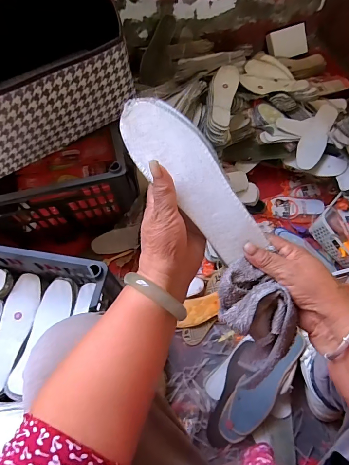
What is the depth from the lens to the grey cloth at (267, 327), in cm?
32.8
